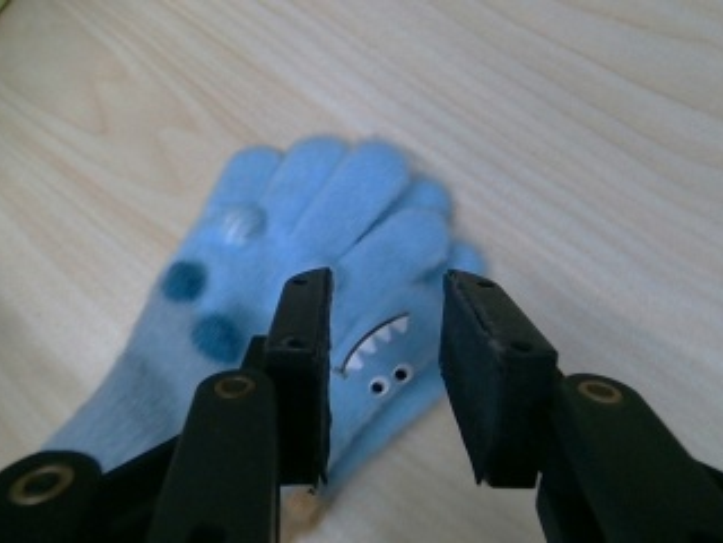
At what distance from the camera does the surface at [116, 358] appear?

roughly 16.2 centimeters

Is the surface at [518, 177] in excess of 8 centimeters from the lens?

yes

If I'm looking through this camera, how far away is the glove located at [265, 259]?

roughly 14.4 centimeters

Could you check which is nearer to the camera, the surface at [89, 96] or the surface at [565, 211]?

the surface at [565, 211]

Need the farther of the surface at [480, 166] and the surface at [224, 397] from the camera.

the surface at [480, 166]

